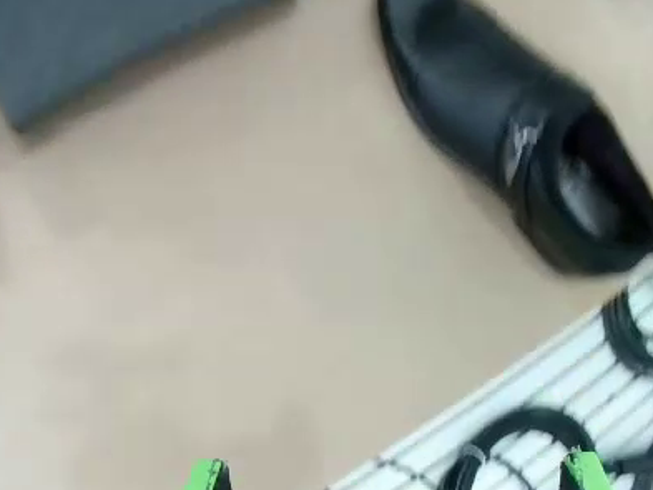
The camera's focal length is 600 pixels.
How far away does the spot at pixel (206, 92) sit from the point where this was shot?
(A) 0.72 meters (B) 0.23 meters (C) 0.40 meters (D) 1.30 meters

C

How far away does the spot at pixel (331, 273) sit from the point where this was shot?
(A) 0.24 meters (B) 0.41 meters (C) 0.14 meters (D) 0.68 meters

B

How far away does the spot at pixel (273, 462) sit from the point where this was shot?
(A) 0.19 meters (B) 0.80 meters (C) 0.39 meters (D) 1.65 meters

C

